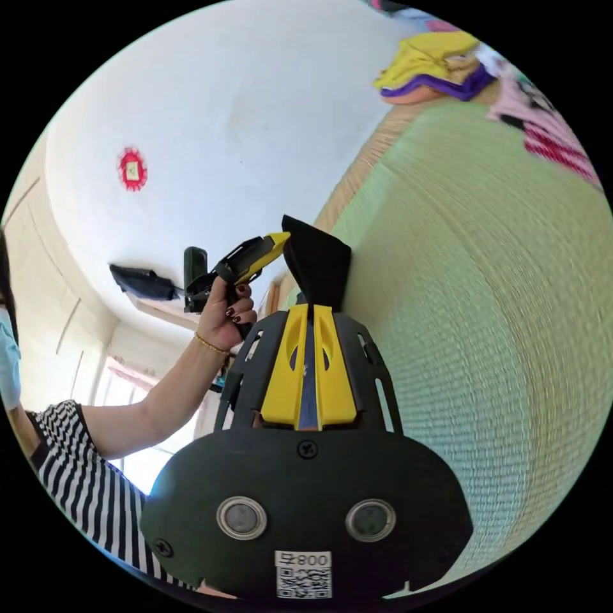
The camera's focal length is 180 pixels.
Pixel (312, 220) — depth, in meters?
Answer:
1.059 meters
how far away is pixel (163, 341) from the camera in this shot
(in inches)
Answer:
134.1 inches
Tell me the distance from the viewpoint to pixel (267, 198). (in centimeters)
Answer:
94.6 centimeters
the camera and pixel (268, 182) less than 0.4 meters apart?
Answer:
no
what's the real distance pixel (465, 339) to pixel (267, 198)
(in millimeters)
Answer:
1153 millimeters
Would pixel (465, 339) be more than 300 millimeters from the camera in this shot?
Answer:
no
